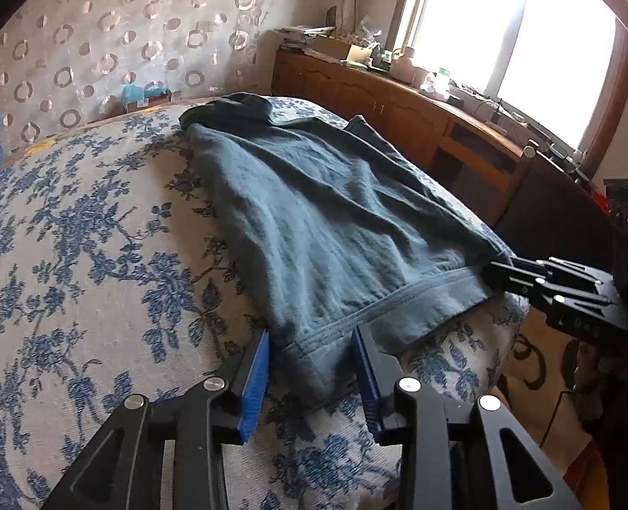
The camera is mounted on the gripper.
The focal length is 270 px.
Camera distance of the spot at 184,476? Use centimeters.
4 cm.
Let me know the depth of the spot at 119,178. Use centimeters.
19 cm.
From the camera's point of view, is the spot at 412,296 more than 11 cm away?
Yes.
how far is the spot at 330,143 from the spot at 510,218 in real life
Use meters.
0.61 m.
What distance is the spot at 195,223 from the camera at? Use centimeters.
17 cm.
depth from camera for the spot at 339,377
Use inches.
4 in.
